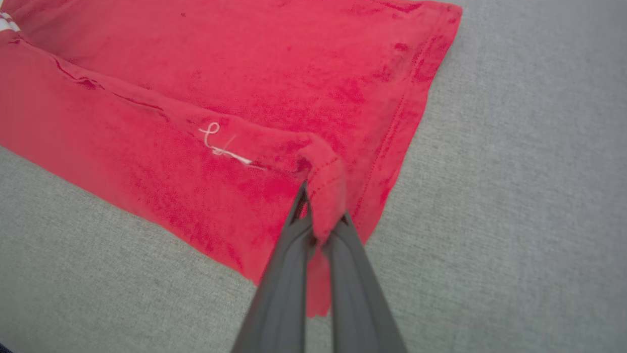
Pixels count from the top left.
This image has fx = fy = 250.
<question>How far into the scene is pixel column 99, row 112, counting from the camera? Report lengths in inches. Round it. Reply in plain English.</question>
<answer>Pixel column 99, row 112 has a depth from the camera of 7 in.</answer>
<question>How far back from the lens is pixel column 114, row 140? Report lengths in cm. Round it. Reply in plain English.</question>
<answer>Pixel column 114, row 140 sits 18 cm from the camera.</answer>
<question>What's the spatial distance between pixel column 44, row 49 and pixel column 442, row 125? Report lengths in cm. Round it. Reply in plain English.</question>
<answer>The distance from pixel column 44, row 49 to pixel column 442, row 125 is 35 cm.</answer>
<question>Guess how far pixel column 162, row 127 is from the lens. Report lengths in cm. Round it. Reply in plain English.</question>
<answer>The depth of pixel column 162, row 127 is 18 cm.</answer>
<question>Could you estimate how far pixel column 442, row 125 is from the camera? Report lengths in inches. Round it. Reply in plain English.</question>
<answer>Pixel column 442, row 125 lies at roughly 7 in from the camera.</answer>
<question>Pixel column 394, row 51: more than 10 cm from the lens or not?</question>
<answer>yes</answer>
